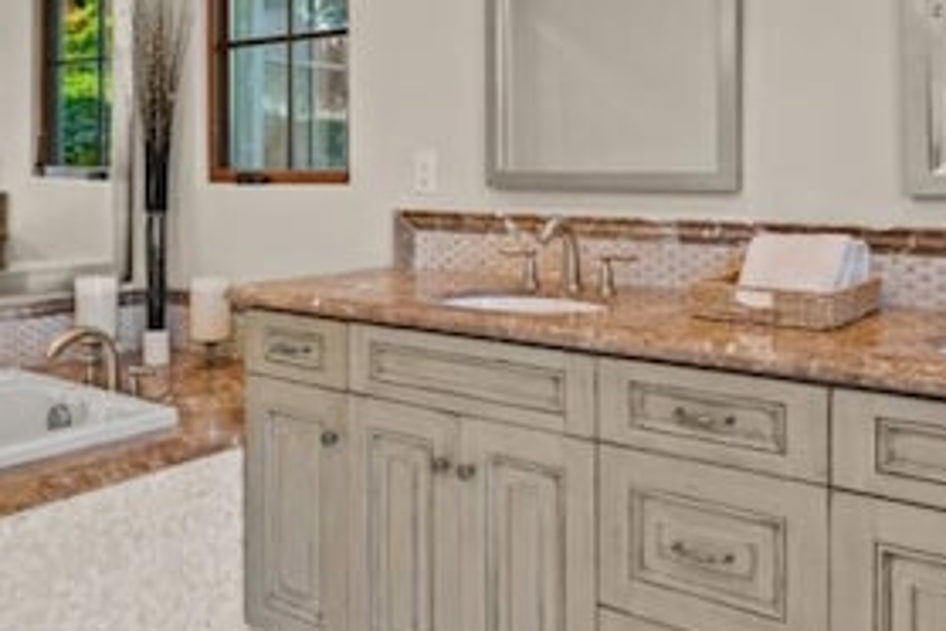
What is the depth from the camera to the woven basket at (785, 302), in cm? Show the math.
Edges: (688, 307), (881, 305)
Real span parallel to the image plane ≈ 35.0 cm
Span in pixels = √((881 - 688)² + (307 - 305)²) = 193 px
Focal length ≈ 980 px
Depth = focal length × real span / span in pixels = 980 × 35.0 / 193 = 177.7 cm
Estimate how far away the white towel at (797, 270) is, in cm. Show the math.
Edges: (739, 271), (872, 260)
Real span parallel to the image plane ≈ 25.3 cm
Span in pixels = √((872 - 739)² + (271 - 260)²) = 133 px
Depth = focal length × real span / span in pixels = 980 × 25.3 / 133 = 186.4 cm
